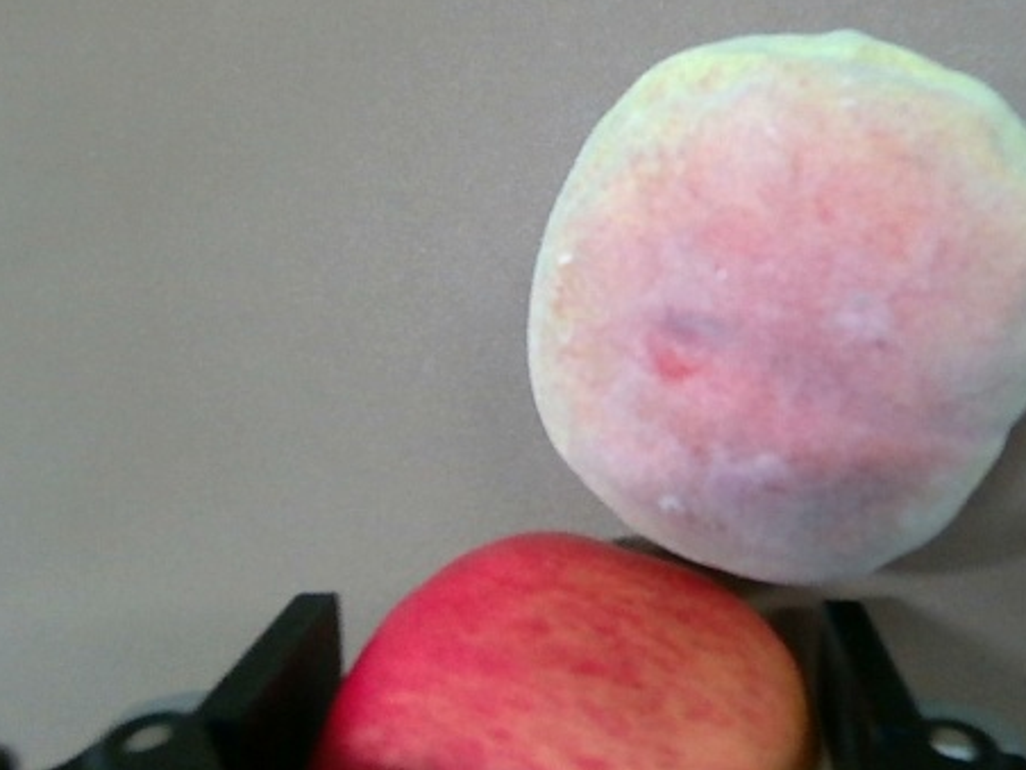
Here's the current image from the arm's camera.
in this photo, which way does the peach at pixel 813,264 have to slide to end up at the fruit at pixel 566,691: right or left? left
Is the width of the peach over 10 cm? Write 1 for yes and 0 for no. 0
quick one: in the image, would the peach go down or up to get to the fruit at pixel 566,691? down
